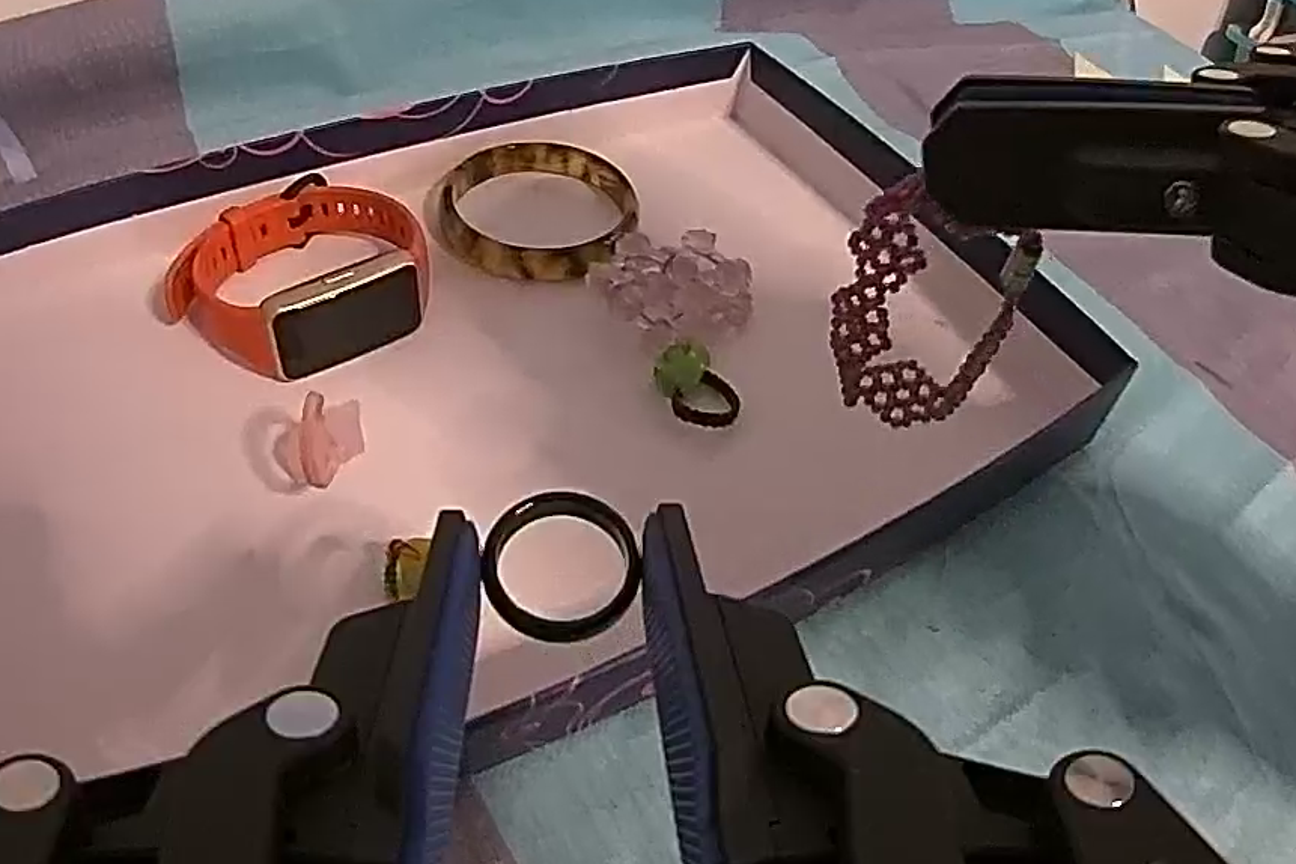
What gripper opening do I need for the orange watch (centimetres)? 7.0
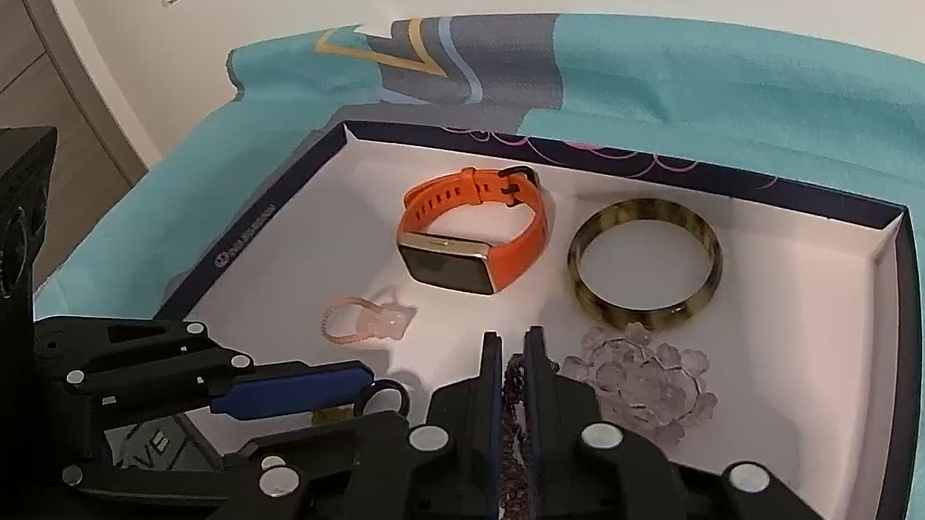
What gripper opening do I need for the orange smartwatch (centimetres)? 6.3
